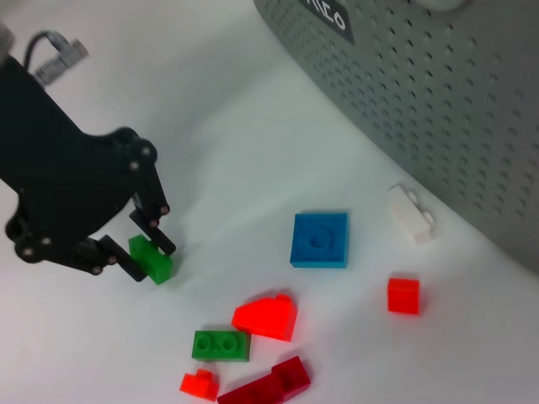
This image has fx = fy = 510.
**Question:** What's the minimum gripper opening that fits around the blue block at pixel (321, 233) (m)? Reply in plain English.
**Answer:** The true width of the blue block at pixel (321, 233) is 0.032 m.

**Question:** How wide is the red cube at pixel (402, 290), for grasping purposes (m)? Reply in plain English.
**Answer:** The breadth of the red cube at pixel (402, 290) is about 0.016 m.

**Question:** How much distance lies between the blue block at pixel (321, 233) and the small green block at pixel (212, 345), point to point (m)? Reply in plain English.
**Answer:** The small green block at pixel (212, 345) lies at a distance from the blue block at pixel (321, 233) of about 0.089 m.

